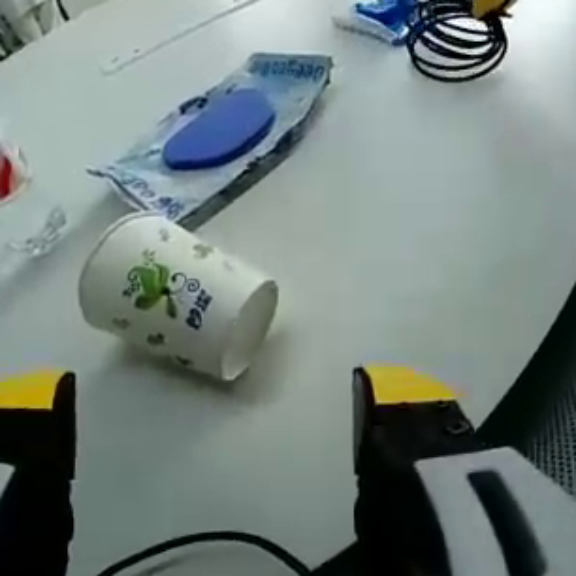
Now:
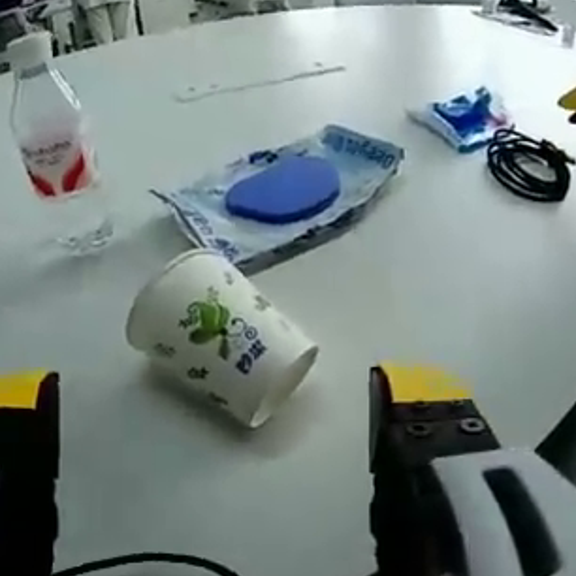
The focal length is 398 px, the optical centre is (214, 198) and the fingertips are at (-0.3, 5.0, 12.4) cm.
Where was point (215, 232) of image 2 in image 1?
[157, 192]
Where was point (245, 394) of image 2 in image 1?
[207, 349]
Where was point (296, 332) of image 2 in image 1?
[244, 271]
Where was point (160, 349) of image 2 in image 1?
[117, 323]
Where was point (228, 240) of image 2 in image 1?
[170, 197]
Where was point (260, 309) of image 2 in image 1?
[201, 258]
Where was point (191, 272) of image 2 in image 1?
[124, 239]
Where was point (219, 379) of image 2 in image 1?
[177, 340]
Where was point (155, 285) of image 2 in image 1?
[92, 261]
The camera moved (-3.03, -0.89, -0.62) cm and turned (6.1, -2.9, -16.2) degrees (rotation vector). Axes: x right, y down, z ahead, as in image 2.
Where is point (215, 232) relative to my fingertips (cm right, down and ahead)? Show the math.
Match in image 1: (157, 192)
Lens distortion: small
Corrected for the turn = (157, 192) rotated by (-6.1, 2.9, 16.2) degrees = (175, 221)
Shift in x = 175 - 215 = -40 px
Pixels from centre = 175 - 214 = -39 px
Depth = (focal length * move right - pixels from centre * move ahead) / shift = (398 * (-3.03) - (-39) * (-0.62)) / (-40) = (-1205.94 - 24.18) / (-40) = -1230.12 / (-40) = 30.8 cm
Right of the camera = (x - centre x) * depth / focal length = (215 - 214) * 30.8 / 398 = 0.1 cm
Down from the camera = (y - centre y) * depth / focal length = (232 - 198) * 30.8 / 398 = 2.6 cm
From the fingertips = (right, down, depth) - fingertips = (0.1, 2.6, 30.8) - (-0.3, 5.0, 12.4) = (0.4, -2.4, 18.4) cm
Between the fingers? no
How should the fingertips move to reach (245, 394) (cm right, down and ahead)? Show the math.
Match in image 1: (207, 349)
Lens distortion: too large to triangulate
Estimated depth ≈ 16.4 cm
Right of the camera ≈ 1.4 cm
Down from the camera ≈ 8.9 cm
From the fingertips = (right, down, depth) - fingertips = (1.4, 8.9, 16.4) - (-0.3, 5.0, 12.4) = (1.7, 3.9, 4.0) cm
Between the fingers? no
